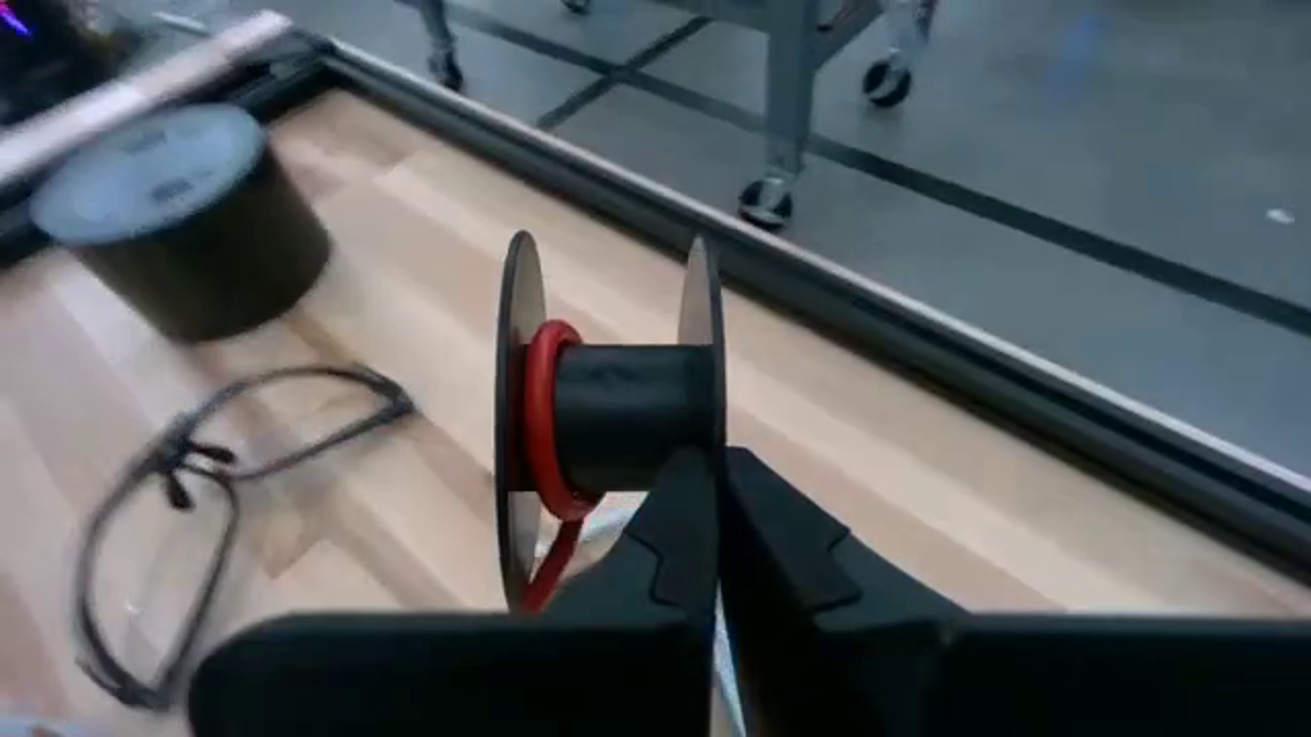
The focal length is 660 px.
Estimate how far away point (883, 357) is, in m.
0.291
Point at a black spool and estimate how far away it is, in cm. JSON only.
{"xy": [175, 207], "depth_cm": 30.1}
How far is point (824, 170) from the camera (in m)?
1.615
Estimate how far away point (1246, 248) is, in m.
1.331
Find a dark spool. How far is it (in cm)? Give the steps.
Position in the image: (636, 389)
Endpoints: (636, 347), (636, 490)
Span in pixels = 490 - 347 = 143 px
Physical span ≈ 2.5 cm
Distance = focal length * physical span / span in pixels = 660 * 2.5 / 143 = 11.5 cm
